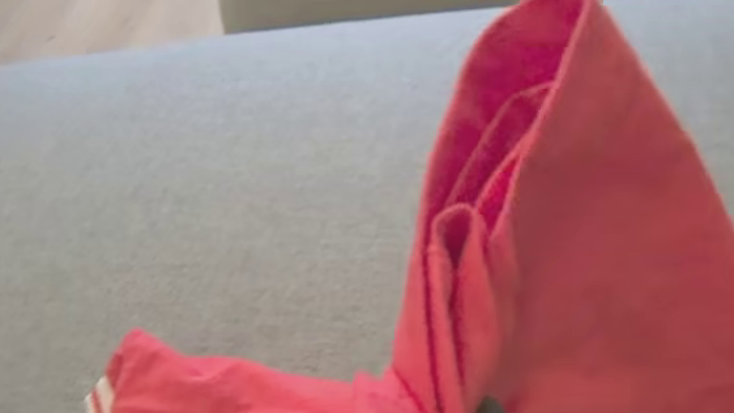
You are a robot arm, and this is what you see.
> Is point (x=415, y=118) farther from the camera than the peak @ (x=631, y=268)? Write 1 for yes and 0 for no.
1
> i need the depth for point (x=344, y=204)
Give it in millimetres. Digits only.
315
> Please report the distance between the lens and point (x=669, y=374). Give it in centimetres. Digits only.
12.0
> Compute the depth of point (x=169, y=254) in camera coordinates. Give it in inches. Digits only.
13.1
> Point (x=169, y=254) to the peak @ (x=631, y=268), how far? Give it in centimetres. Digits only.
25.9
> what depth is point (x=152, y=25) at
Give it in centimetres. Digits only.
141.1
